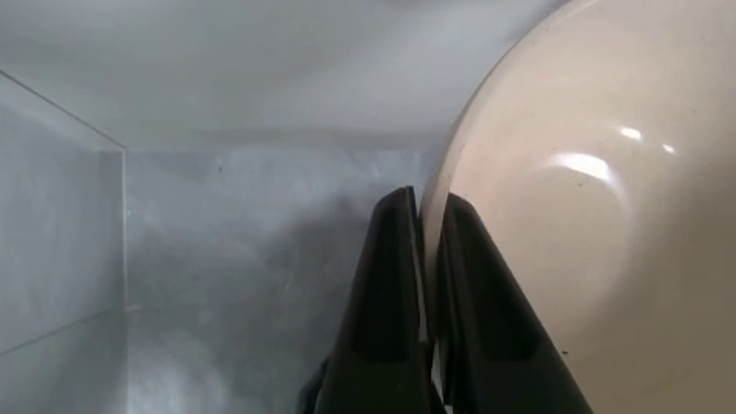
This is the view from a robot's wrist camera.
Who is nearer to the camera, the point at (x=349, y=164) or the point at (x=86, y=42)?
The point at (x=86, y=42), by the look of it.
The point at (x=585, y=371) vs the point at (x=346, y=260), which is nearer the lens?
The point at (x=585, y=371), it seems.
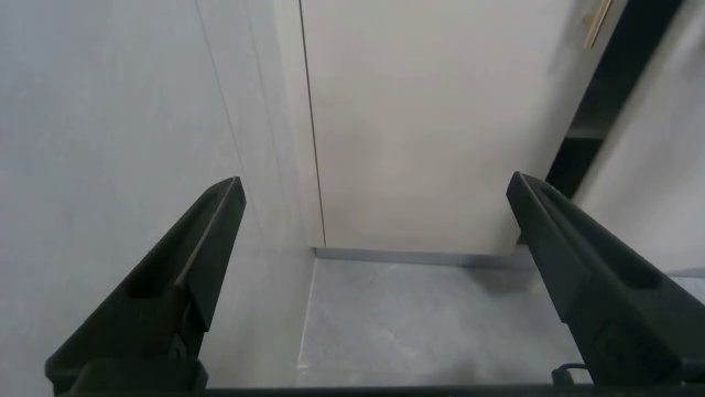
Who is nearer to the camera, the point at (x=434, y=342) or the point at (x=462, y=154)?
The point at (x=462, y=154), by the look of it.
The point at (x=379, y=282) vs the point at (x=275, y=96), which is nearer the lens?
The point at (x=275, y=96), it seems.
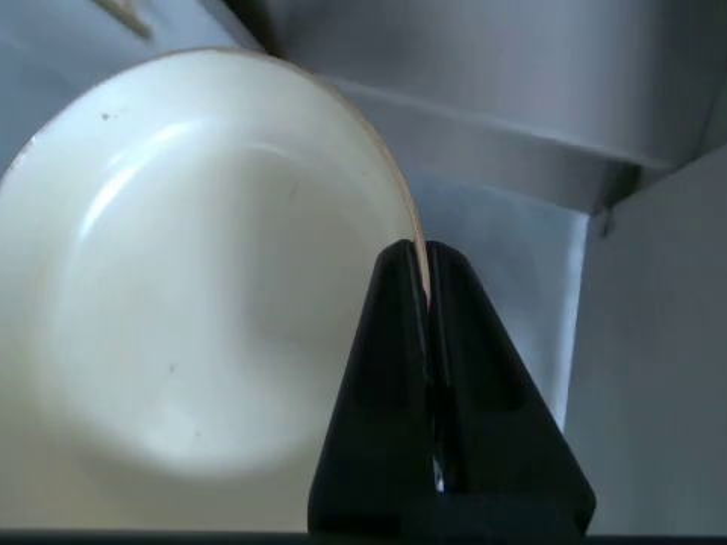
Who is nearer to the camera, the point at (x=615, y=265) or the point at (x=90, y=188)?
The point at (x=90, y=188), by the look of it.
The point at (x=546, y=286) vs the point at (x=367, y=61), which is nearer the lens?
The point at (x=367, y=61), it seems.
